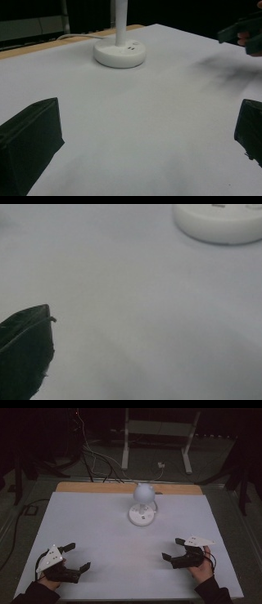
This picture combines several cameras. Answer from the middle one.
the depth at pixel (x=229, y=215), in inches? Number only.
8.6
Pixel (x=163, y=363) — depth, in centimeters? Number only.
16.3
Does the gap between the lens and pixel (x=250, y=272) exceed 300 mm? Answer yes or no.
No.
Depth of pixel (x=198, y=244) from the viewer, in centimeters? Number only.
24.3
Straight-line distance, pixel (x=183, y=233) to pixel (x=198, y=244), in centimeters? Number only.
2.7
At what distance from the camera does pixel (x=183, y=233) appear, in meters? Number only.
0.261
